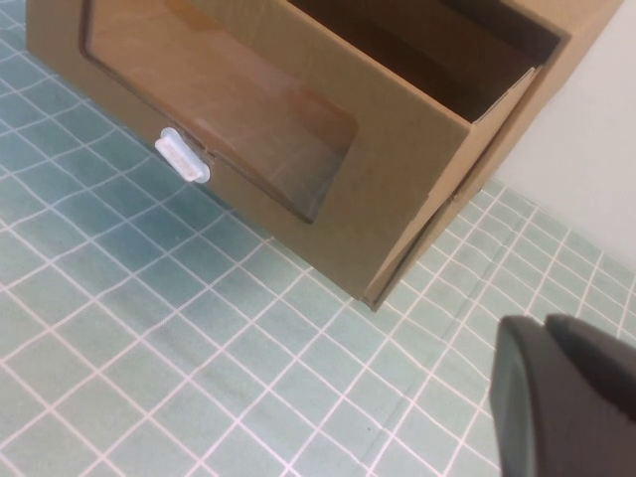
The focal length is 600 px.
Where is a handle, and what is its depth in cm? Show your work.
Pixel: (182, 157)
Edge pixels: (161, 134), (204, 182)
Apparent size = √((204 − 161)² + (182 − 134)²) = 64 px
Physical size ≈ 3.8 cm
Depth = focal length × physical size / apparent size = 600 × 3.8 / 64 = 35.6 cm
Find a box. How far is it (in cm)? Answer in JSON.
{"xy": [397, 138], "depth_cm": 28.0}
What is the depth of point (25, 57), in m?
0.631
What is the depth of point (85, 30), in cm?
35.8
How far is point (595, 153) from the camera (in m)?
0.703
